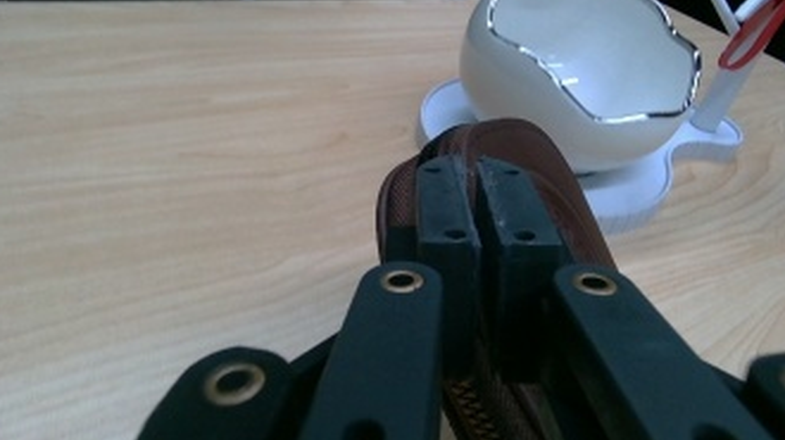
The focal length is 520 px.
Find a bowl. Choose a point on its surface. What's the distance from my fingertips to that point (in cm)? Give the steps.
Where the fingertips would meet: at (460, 205), depth ≈ 11.4 cm
Bowl: at (579, 58), depth ≈ 34.8 cm
Forward = object depth - fingertip depth = 34.8 - 11.4 = 23.4 cm
Right of the fingertips ≈ 10.0 cm
Down from the fingertips ≈ -8.4 cm
Total distance = √(forward² + right² + down²) = √(23.4² + 10.0² + (-8.4)²) = 26.8 cm
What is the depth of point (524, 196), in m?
0.093
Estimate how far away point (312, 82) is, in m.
0.381
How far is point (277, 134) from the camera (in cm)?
32.1
